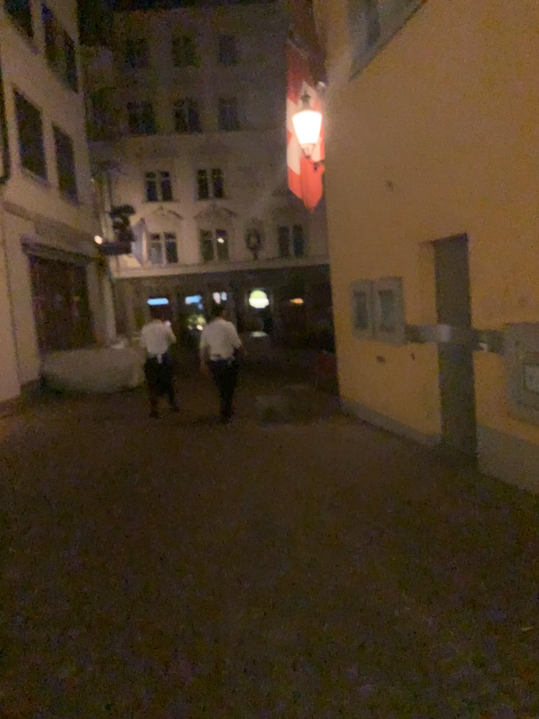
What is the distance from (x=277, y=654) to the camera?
2600mm

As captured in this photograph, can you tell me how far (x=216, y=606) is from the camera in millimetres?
3061

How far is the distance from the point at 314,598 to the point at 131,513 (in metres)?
1.75

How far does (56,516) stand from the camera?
430cm

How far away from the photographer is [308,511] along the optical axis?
4395 millimetres

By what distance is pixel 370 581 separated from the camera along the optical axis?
3232mm

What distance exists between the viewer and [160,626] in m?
2.86

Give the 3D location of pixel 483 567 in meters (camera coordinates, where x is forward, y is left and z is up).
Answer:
(3.28, -1.17, -1.17)

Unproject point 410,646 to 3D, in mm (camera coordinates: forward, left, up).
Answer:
(2613, -612, -1272)

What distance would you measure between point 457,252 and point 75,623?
12.2ft

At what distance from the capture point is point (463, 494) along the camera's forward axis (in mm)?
4434

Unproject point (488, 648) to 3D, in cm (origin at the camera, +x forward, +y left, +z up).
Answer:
(255, -93, -125)

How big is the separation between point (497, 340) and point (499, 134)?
1485 millimetres

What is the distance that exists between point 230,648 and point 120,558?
122 cm

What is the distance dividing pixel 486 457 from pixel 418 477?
56 cm

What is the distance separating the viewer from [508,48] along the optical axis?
4.21 meters

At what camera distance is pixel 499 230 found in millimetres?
4359
